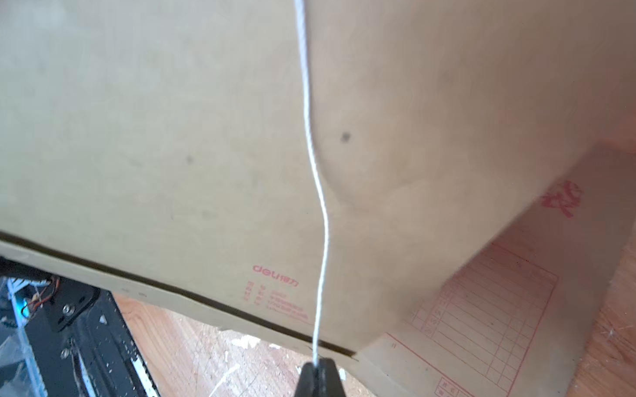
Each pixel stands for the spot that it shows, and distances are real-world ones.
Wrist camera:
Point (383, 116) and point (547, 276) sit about 30.7 cm from each other.
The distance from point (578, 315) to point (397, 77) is 32.3 cm.
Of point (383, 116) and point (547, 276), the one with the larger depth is point (547, 276).
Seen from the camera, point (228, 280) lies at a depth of 14.6 cm.
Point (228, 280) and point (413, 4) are 13.0 cm apart.
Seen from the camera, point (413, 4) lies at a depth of 6.9 cm.
